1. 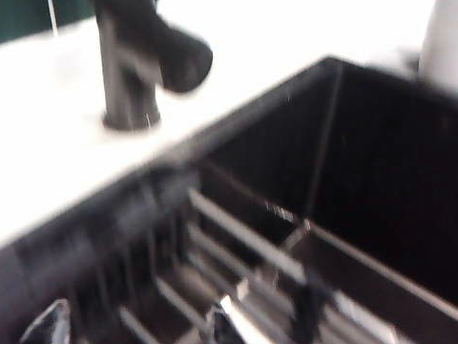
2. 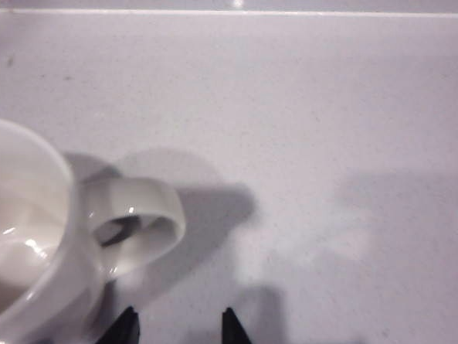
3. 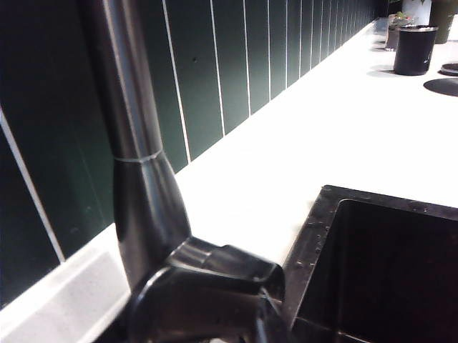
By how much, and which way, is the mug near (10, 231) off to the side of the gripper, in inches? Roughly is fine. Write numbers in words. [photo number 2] Four inches to the left
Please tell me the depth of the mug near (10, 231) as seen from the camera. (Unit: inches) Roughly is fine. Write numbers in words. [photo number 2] Eight inches
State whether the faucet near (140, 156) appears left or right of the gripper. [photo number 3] Left
